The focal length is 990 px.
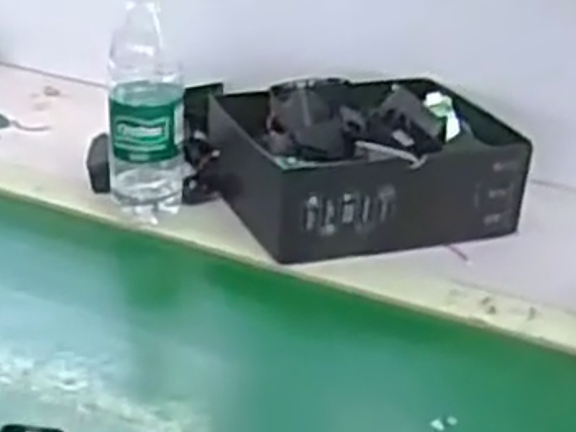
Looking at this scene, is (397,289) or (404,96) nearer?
(397,289)

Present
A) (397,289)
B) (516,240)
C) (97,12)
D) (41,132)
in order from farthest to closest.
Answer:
1. (97,12)
2. (41,132)
3. (516,240)
4. (397,289)

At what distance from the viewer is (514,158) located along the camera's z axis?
0.893 m

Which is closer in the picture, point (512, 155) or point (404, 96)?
point (512, 155)

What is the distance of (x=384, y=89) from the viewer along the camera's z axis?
3.335ft

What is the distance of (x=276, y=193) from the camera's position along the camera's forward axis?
82.4 centimetres

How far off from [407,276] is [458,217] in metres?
0.090

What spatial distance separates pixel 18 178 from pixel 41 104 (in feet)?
0.602

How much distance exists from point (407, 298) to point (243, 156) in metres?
0.198

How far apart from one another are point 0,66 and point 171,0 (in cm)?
24.6

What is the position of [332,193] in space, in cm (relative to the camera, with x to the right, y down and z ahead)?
(3.6, -1.9, 83.2)

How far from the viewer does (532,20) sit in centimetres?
101.1

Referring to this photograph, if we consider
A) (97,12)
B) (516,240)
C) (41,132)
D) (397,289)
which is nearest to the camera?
(397,289)

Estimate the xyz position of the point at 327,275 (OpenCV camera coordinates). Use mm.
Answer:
(32, 49, 835)

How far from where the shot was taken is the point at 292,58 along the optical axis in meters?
1.149

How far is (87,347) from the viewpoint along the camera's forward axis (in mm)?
739

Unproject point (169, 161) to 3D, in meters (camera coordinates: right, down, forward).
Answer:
(-0.110, -0.051, 0.918)

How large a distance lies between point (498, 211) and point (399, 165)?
0.112 metres

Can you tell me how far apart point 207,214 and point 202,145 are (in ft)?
0.306

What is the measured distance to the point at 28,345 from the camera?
73.4cm

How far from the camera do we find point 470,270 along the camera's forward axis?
0.871m

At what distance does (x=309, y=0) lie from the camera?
1.125m

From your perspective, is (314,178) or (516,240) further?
(516,240)
